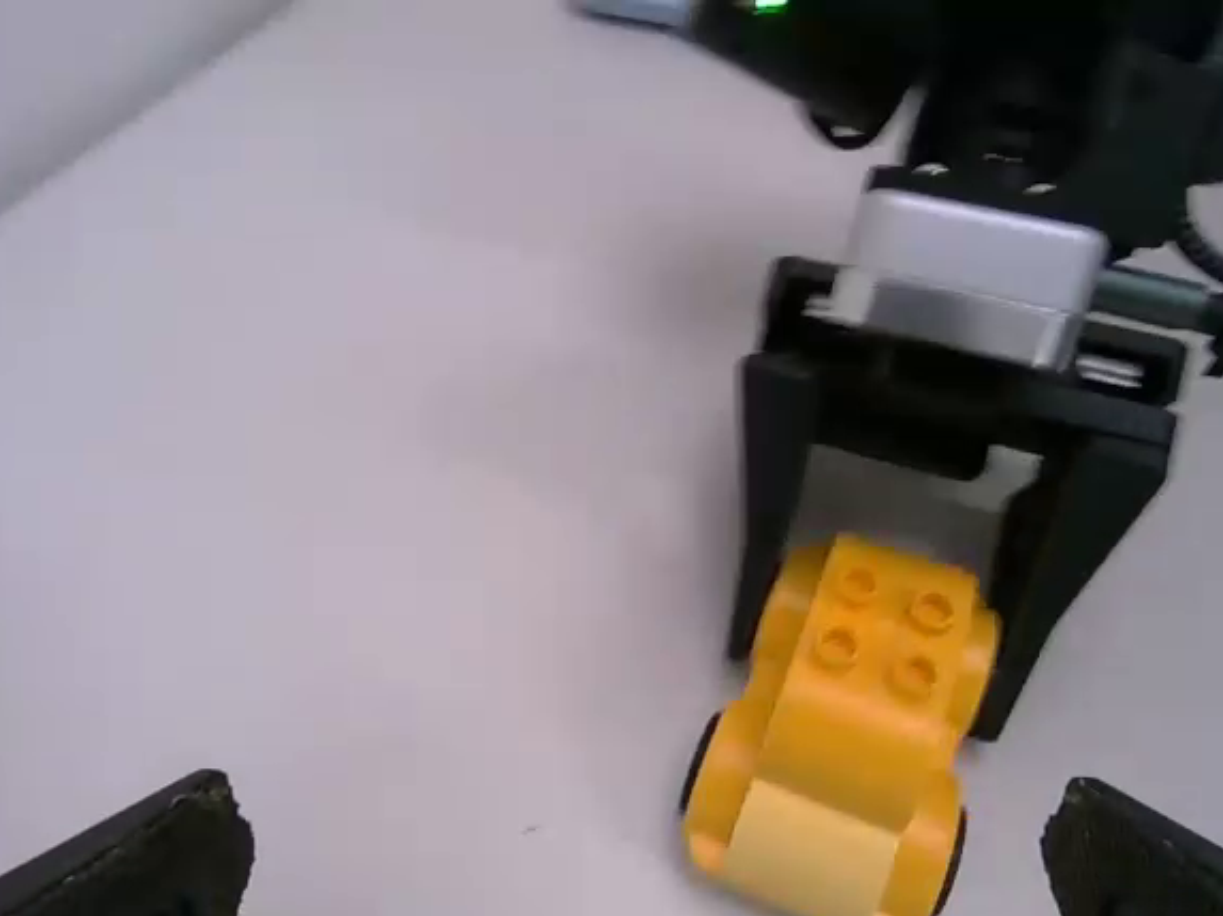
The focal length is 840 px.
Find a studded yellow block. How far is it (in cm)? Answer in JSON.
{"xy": [822, 812], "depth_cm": 17.1}
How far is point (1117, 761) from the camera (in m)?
0.217
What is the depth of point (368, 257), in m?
0.336
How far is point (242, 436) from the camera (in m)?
0.280
